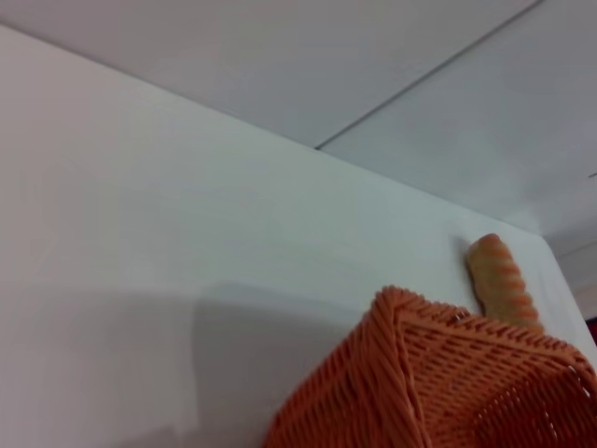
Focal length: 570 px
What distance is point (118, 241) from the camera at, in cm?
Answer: 26.3
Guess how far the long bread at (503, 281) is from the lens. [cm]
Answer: 55.2
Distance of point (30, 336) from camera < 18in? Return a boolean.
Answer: True
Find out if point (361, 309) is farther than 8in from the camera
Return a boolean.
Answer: True
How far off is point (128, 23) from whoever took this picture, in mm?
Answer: 288
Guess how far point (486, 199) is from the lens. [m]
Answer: 0.660
